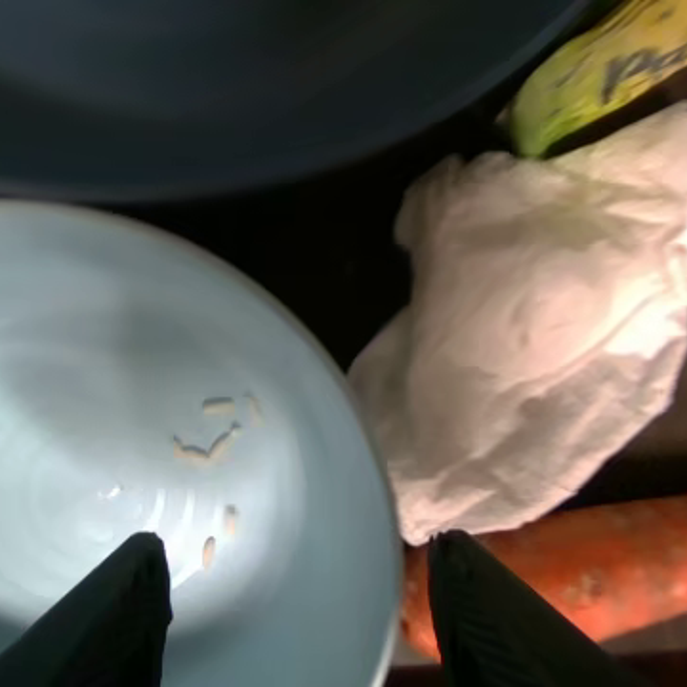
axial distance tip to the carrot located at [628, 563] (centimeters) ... 3.4
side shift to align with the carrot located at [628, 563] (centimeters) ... 7.6 right
